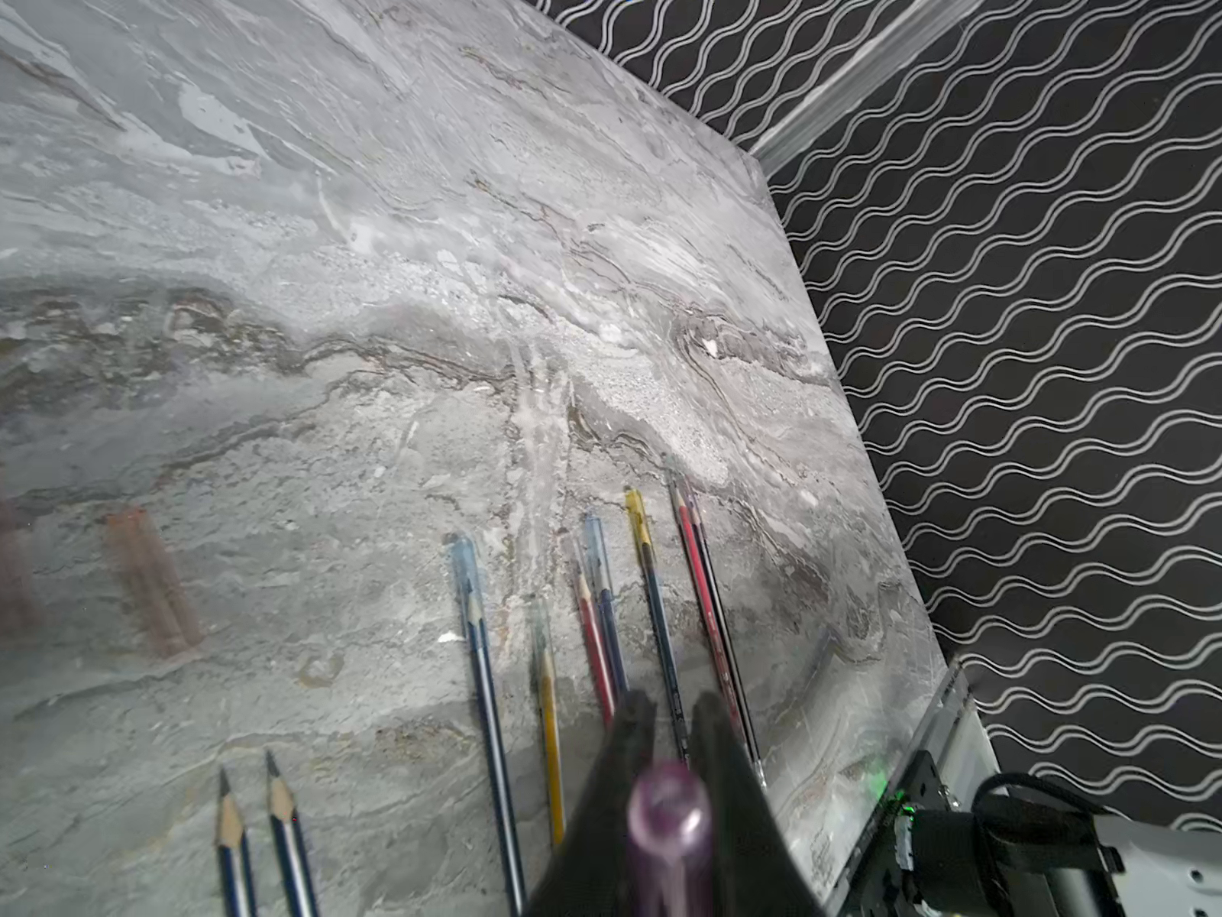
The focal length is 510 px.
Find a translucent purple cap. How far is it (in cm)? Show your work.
Position in the image: (669, 807)
Opposite edges: (628, 839), (711, 838)
Size in pixels = √((711 - 628)² + (839 - 838)²) = 83 px
True size ≈ 1.0 cm
Depth = focal length × true size / size in pixels = 510 × 1.0 / 83 = 6.1 cm
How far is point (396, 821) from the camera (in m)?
0.192
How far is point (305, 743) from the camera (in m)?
0.181
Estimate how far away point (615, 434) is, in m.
0.347
